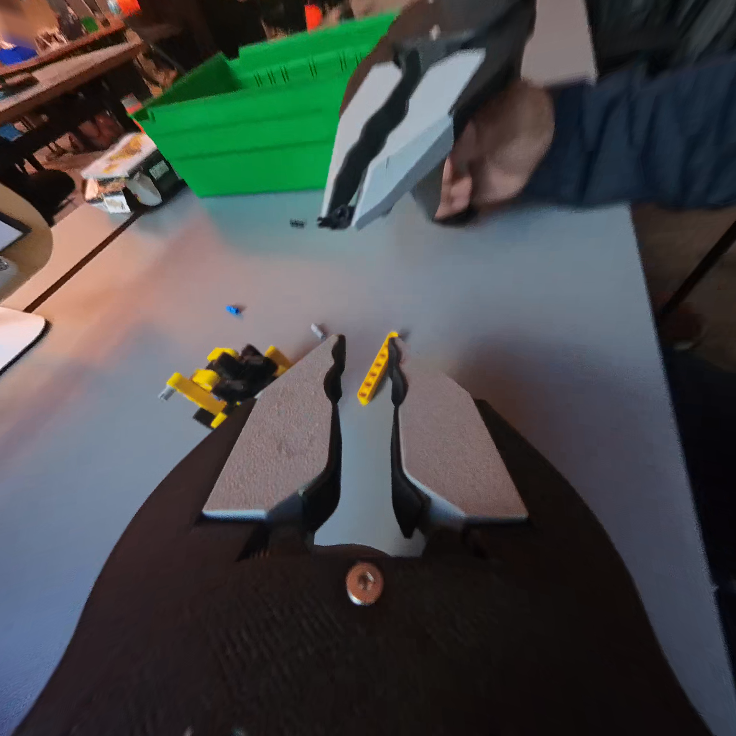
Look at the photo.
In terms of distance from the camera, does the spot at pixel (354, 644) exceed the dark blue sleeve at (645, 135)? True or false? False.
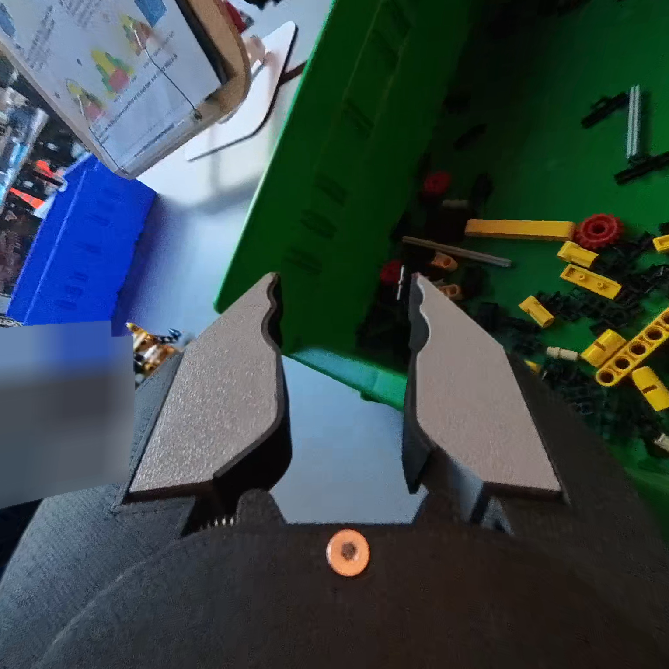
In terms of distance from the camera, does the long yellow holed beam at (659, 329) exceed the spot at pixel (450, 367)? True or false? True.
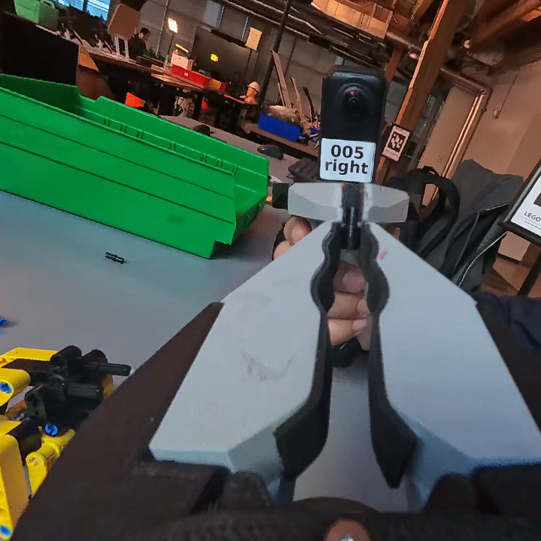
In terms of distance from the camera, does the grey table at (27, 263) exceed the spot at pixel (487, 185)? True or false? False.
